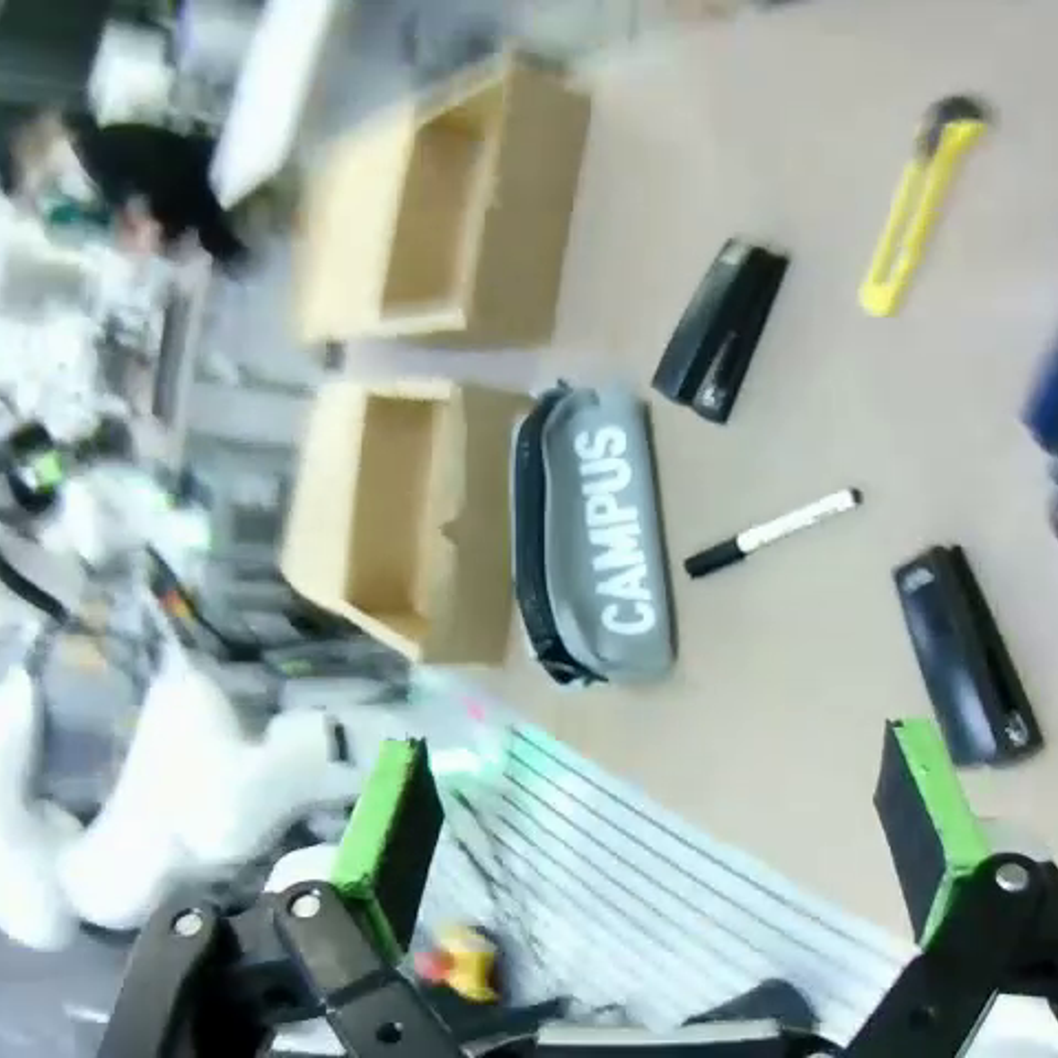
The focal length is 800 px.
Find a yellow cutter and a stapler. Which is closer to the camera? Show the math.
Yellow cutter: at (953, 126), depth ≈ 39.5 cm
Stapler: at (708, 353), depth ≈ 49.4 cm
Compare the depths: 39.5 < 49.4
Closer to the camera: yellow cutter
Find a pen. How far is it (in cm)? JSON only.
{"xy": [728, 552], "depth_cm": 51.5}
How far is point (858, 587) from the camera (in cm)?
44.9
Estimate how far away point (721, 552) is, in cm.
51.8
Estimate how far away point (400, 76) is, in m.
2.397
